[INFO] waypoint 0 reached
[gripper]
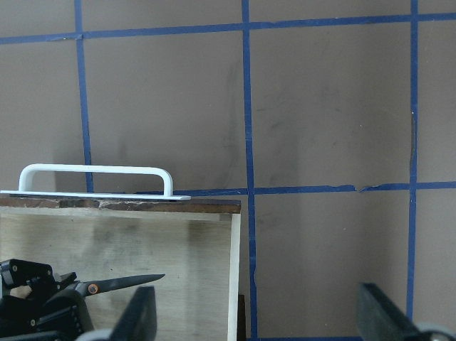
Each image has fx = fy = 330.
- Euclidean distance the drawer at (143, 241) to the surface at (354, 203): 306 millimeters
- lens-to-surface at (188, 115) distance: 487 millimeters
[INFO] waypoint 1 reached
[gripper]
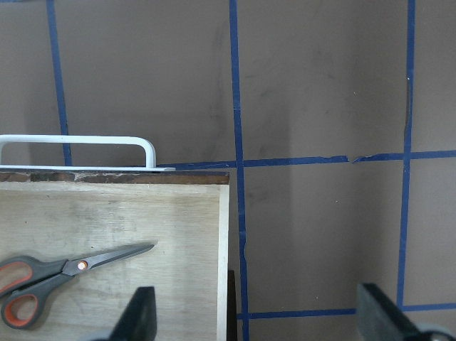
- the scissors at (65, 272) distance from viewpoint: 351 millimeters
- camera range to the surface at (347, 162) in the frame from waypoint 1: 472 millimeters
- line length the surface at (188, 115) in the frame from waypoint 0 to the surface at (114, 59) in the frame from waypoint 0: 135 millimeters
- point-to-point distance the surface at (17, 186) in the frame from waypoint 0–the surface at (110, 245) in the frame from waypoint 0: 236 millimeters
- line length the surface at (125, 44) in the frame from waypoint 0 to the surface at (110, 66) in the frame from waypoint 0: 40 millimeters
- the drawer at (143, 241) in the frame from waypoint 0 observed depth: 380 millimeters
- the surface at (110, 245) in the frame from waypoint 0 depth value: 383 millimeters
